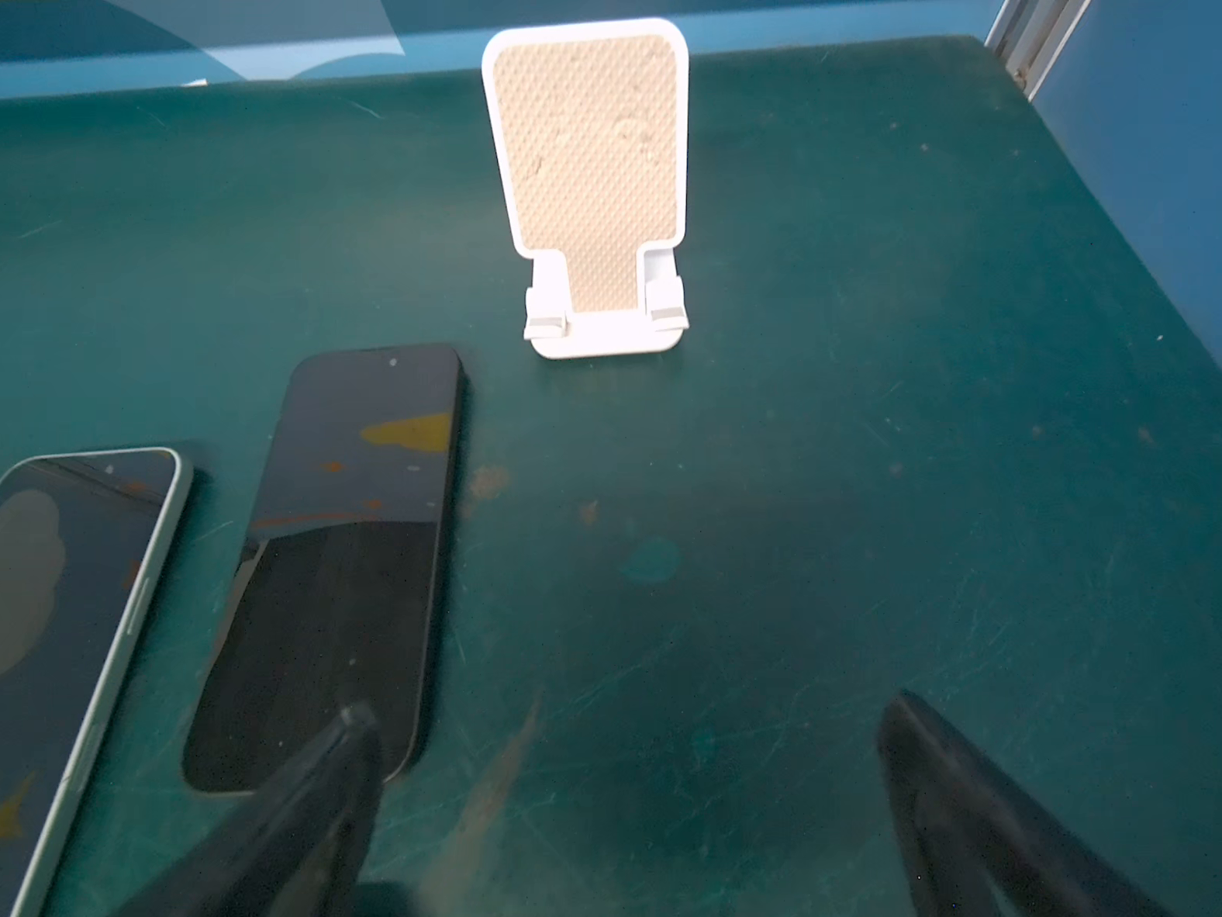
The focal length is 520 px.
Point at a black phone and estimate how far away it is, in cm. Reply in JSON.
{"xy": [349, 556], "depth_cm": 18.2}
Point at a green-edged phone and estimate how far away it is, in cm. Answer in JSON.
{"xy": [27, 644], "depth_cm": 17.2}
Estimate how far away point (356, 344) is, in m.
0.23
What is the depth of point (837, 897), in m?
0.14
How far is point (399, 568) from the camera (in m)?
0.18
